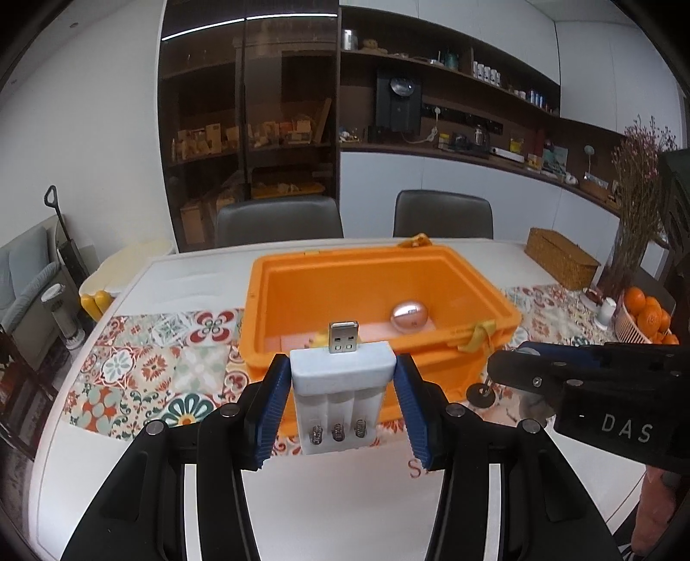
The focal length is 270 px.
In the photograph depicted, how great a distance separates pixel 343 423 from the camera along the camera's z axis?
126 millimetres

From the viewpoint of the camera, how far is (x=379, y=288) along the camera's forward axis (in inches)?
15.54

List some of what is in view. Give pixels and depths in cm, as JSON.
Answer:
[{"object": "white battery charger", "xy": [343, 389], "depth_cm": 11.2}]

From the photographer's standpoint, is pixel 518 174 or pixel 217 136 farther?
pixel 518 174

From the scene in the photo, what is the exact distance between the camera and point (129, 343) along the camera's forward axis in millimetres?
384

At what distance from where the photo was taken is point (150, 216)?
1.317 meters

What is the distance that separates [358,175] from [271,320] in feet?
3.085

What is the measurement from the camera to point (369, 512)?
0.206 m

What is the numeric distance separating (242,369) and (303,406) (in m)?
0.289

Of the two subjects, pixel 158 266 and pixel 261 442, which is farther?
pixel 158 266

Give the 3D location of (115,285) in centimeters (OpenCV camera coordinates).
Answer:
(-116.0, -4.5, 98.8)

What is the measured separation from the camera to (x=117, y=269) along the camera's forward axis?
3.648 feet

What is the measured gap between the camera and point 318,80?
43.21 inches

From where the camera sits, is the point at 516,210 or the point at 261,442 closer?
the point at 261,442

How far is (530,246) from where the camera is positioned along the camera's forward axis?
0.724m

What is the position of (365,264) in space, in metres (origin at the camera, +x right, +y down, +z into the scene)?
(0.033, -0.041, 0.368)

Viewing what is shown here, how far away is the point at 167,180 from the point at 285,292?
1127 millimetres

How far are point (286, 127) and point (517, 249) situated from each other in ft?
3.894
